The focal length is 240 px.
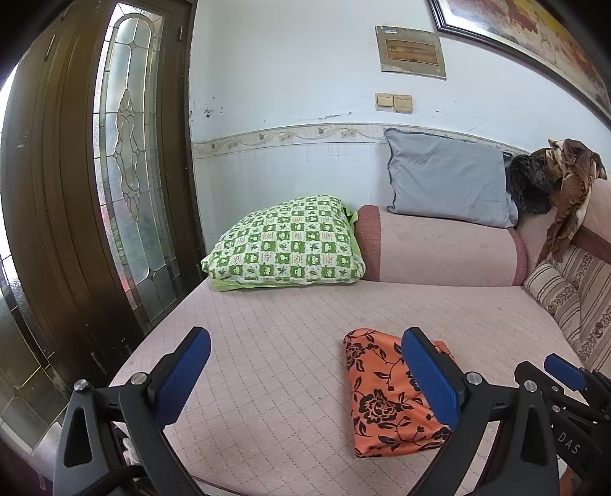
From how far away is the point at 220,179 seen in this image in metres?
1.178

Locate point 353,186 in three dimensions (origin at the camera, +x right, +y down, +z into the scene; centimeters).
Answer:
(22.8, -34.7, 102.5)

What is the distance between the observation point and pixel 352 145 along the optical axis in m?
0.951

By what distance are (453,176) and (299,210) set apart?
2.149 ft

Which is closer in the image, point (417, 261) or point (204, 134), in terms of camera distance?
point (417, 261)

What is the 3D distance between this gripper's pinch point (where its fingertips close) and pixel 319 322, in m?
0.497

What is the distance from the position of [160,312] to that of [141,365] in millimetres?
605

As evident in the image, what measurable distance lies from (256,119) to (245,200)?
442 mm

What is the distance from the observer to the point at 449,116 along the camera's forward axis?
77.2 cm

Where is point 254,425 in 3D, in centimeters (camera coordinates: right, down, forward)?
(-8.6, 28.6, 32.8)

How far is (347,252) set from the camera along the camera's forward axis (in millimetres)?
735

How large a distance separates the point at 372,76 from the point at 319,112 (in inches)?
12.67

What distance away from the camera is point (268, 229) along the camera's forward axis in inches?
30.16

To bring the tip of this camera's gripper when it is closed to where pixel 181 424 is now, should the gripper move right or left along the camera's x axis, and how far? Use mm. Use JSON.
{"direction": "left", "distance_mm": 226}

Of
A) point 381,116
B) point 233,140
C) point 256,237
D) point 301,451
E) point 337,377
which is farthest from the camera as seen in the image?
point 233,140

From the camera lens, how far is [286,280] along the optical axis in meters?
0.731

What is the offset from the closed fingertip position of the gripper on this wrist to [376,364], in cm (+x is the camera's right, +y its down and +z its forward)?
(13.2, 15.3, 25.4)

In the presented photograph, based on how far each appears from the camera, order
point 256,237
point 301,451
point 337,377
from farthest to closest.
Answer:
point 256,237
point 337,377
point 301,451

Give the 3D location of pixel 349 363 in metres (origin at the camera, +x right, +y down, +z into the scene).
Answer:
(0.089, 0.198, 0.422)

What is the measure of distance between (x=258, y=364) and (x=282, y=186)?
34.53 inches

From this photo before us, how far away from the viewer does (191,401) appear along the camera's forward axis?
0.363 metres

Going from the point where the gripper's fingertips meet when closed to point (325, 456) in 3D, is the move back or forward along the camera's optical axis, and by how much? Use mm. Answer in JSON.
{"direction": "forward", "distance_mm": 144}

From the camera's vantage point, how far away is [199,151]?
1.094 m

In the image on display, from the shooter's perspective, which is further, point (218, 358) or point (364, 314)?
point (364, 314)

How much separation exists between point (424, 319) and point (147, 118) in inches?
52.08

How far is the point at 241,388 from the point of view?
407 millimetres

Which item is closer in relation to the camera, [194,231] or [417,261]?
[417,261]
